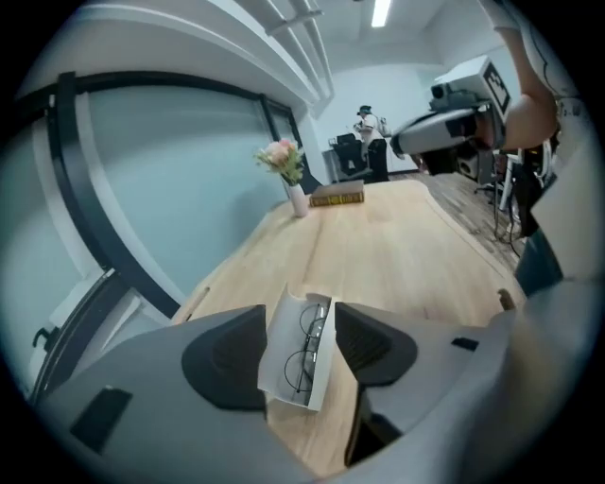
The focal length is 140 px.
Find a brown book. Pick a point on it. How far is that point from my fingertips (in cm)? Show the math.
Where the fingertips would meet: at (311, 303), depth ≈ 11.0 cm
Brown book: at (350, 192), depth ≈ 50.5 cm
Ahead = object depth − fingertip depth = 50.5 − 11.0 = 39.5 cm
Right of the fingertips ≈ 17.4 cm
Down from the fingertips ≈ -22.7 cm
Total distance = √(ahead² + right² + down²) = √(39.5² + 17.4² + (-22.7)²) = 48.8 cm
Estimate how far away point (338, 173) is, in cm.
295.1
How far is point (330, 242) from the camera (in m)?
0.37
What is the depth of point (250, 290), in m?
0.31
